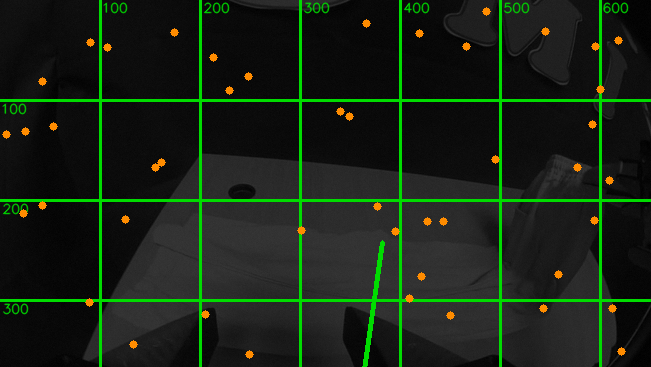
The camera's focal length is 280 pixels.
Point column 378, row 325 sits 11.8 cm from the camera.
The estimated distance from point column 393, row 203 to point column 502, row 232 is 28.5 cm.
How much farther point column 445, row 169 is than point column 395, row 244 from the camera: 19.5 cm.
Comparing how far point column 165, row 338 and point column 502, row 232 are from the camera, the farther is point column 502, row 232.
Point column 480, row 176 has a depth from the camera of 65.2 cm.
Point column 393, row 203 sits 56.4 cm from the camera.
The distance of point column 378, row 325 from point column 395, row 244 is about 34.6 cm.
